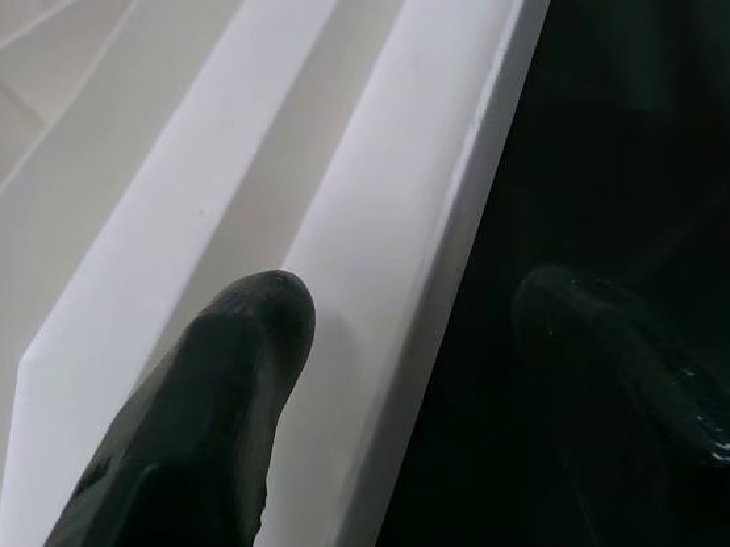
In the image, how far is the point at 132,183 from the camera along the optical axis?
17.0 centimetres

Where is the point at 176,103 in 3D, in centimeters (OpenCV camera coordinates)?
(-6.4, -5.8, 18.1)

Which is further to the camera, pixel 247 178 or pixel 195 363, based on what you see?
pixel 247 178

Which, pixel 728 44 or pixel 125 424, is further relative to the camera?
pixel 728 44

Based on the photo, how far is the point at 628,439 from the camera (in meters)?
0.07

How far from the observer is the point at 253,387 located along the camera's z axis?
0.218ft

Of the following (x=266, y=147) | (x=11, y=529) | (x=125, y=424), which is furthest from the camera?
(x=266, y=147)

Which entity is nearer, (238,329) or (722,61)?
(238,329)

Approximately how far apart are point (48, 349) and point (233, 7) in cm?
12.9

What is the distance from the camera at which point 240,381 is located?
0.06m

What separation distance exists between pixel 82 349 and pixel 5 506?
0.133ft

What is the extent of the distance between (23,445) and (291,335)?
0.10m

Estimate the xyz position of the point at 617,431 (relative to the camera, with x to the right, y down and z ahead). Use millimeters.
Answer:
(32, 20, 68)

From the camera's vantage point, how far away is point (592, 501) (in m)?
0.08

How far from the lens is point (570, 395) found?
0.08 metres

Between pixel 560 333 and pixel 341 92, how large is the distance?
114 millimetres

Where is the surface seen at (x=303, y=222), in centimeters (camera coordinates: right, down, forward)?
(-1.7, -1.4, 14.9)

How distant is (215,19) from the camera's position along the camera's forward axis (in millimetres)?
186

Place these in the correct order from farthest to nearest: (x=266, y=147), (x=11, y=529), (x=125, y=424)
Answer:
(x=266, y=147), (x=11, y=529), (x=125, y=424)

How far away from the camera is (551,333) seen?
8.4 cm

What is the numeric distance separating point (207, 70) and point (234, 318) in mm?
142

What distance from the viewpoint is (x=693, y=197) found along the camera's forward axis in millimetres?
133
